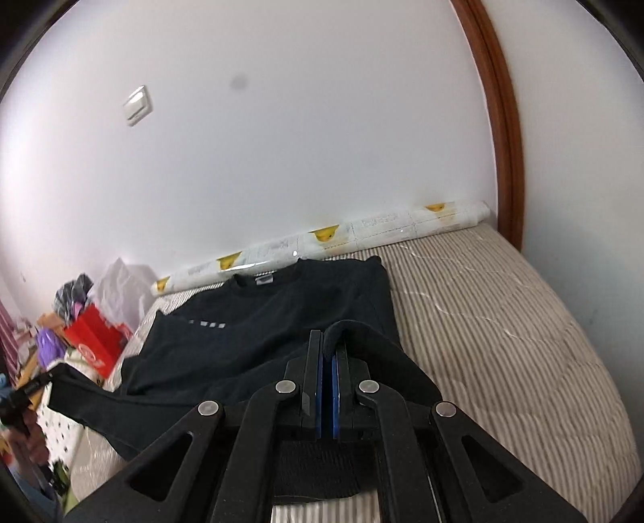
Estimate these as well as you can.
1. Say which is nearer to the lens: the point at (353, 233) or the point at (496, 310).
the point at (496, 310)
2. Find how much deeper the point at (366, 124) is than the point at (290, 387) in this image.
34 cm
3. depth from camera for the point at (386, 91)
38 cm
4. Distance of the point at (209, 366) from camera < 70 cm?
yes
5. What's the depth to the point at (182, 399)?
27 cm
6. So how far is the point at (290, 387) from the point at (366, 124)?
49 cm
